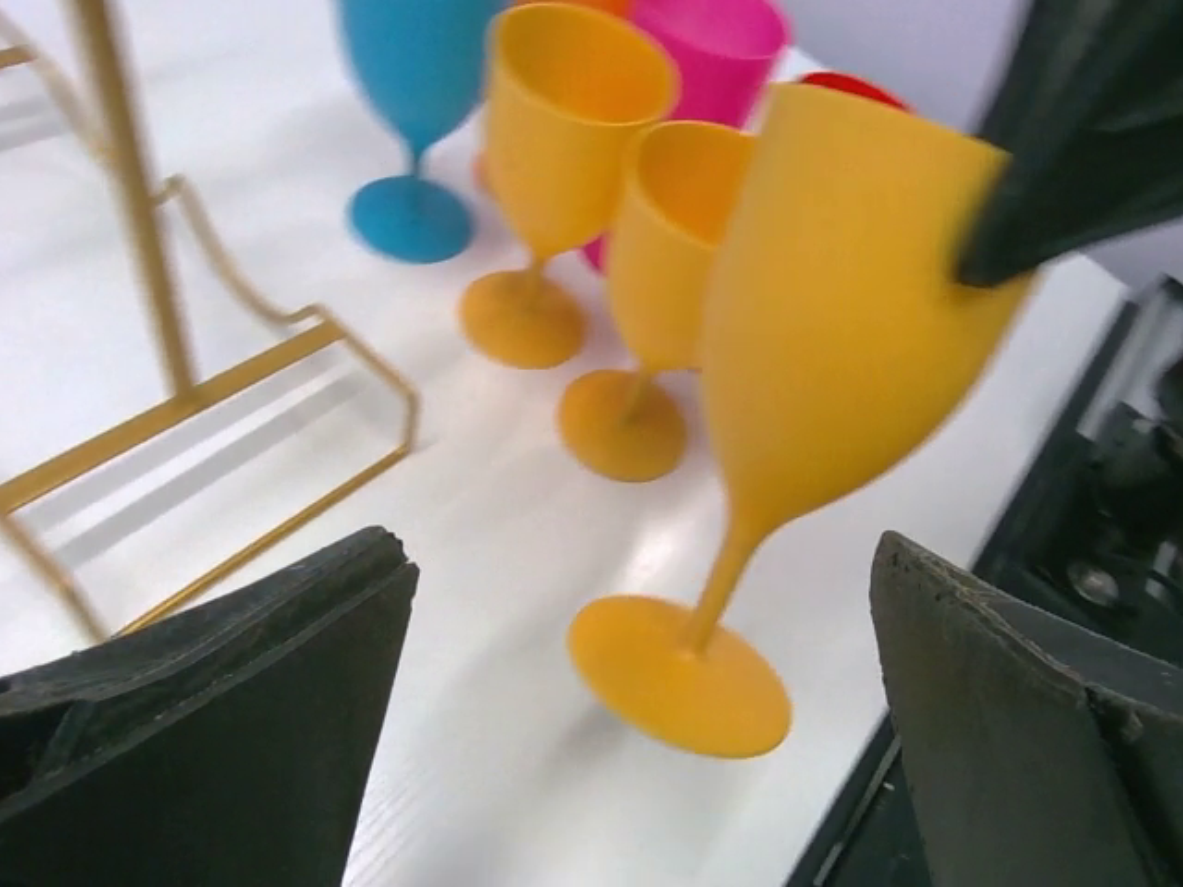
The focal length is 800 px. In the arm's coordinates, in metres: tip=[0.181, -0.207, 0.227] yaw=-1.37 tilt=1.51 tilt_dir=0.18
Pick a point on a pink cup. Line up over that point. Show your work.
Pink cup: at (723, 65)
Where the gripper would land: (489, 800)
Gap right in the picture ≈ 0.051 m
Gap up in the picture ≈ 0.303 m
Picture right, in the arm's axes = (cos(yaw), sin(yaw)) = (cos(-1.37), sin(-1.37)) = (0.199, -0.980)
Picture up, in the arm's axes = (-sin(yaw), cos(yaw)) = (0.980, 0.199)
Move = gap right × picture right + gap up × picture up = 0.051 × (0.199, -0.980) + 0.303 × (0.980, 0.199) = (0.307, 0.010) m
Goal = tip + move = (0.181, -0.207) + (0.307, 0.010) = (0.488, -0.197) m
Distance to move = √(0.307² + 0.010²) = 0.307 m
Lined up to begin with (within 0.02 m)? 0.307 ≥ 0.02, so no
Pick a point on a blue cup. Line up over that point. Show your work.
Blue cup: at (413, 37)
Where the gripper would land: (489, 800)
Gap right in the picture ≈ -0.089 m
Gap up in the picture ≈ 0.279 m
Picture right, in the arm's axes = (cos(yaw), sin(yaw)) = (cos(-1.37), sin(-1.37)) = (0.199, -0.980)
Picture up, in the arm's axes = (-sin(yaw), cos(yaw)) = (0.980, 0.199)
Move = gap right × picture right + gap up × picture up = -0.089 × (0.199, -0.980) + 0.279 × (0.980, 0.199) = (0.256, 0.143) m
Goal = tip + move = (0.181, -0.207) + (0.256, 0.143) = (0.437, -0.064) m
Distance to move = √(0.256² + 0.143²) = 0.293 m
Lined up to begin with (within 0.02 m)? 0.293 ≥ 0.02, so no
